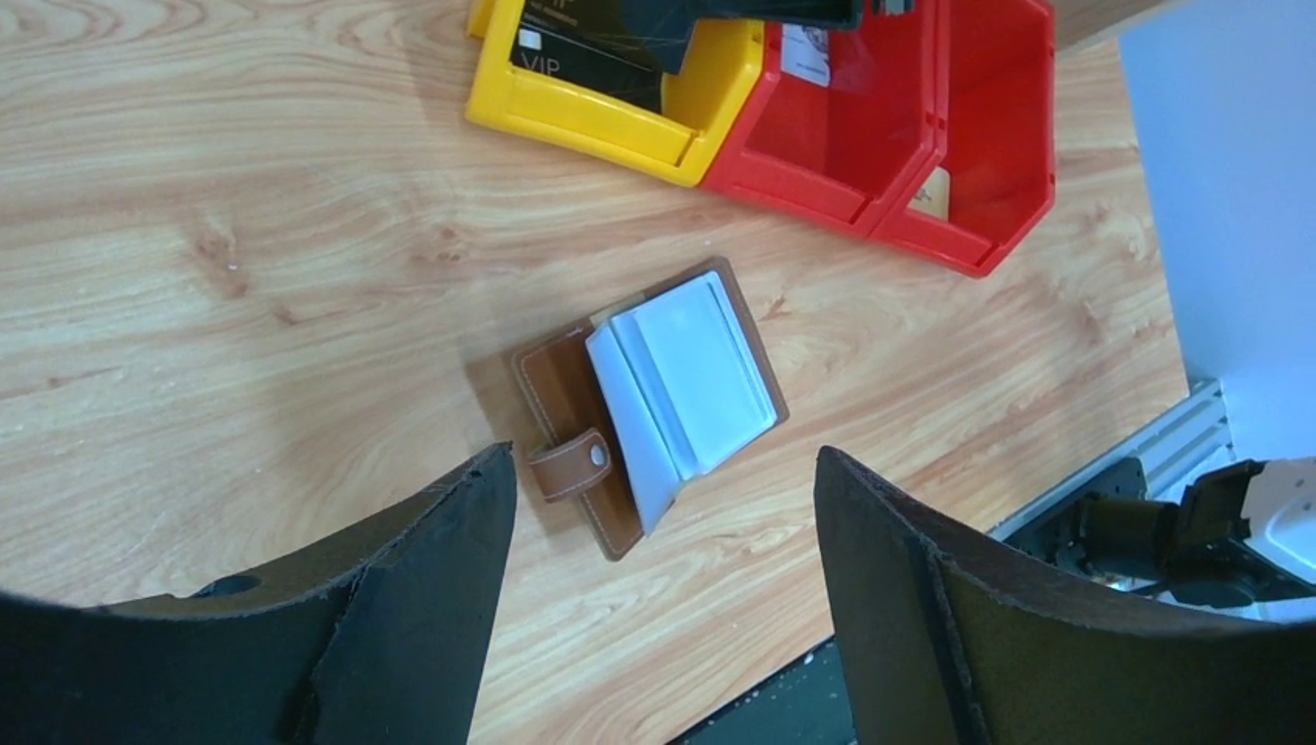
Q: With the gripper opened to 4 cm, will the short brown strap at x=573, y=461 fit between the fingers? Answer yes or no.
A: yes
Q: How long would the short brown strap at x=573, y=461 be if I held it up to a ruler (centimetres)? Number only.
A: 3.2
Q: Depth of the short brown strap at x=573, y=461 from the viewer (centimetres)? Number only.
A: 28.0
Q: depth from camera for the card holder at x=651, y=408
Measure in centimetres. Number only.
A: 34.5
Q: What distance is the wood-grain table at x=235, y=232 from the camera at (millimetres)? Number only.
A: 267
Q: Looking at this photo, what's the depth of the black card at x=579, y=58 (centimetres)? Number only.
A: 34.4
